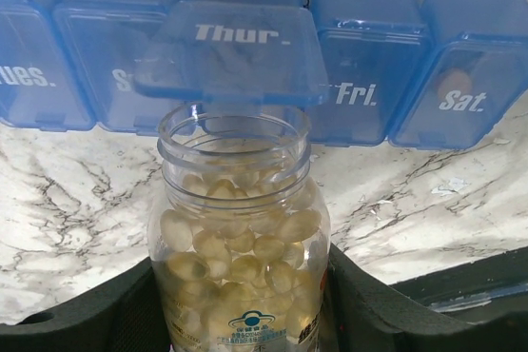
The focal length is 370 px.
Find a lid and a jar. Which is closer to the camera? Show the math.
Lid: at (217, 52), depth: about 5.8 cm
Jar: at (240, 224), depth: about 9.1 cm
Comparison: 5.8 < 9.1
Closer to the camera: lid
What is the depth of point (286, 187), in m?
0.093
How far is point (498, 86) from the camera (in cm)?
9.0
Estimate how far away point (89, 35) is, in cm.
8.3
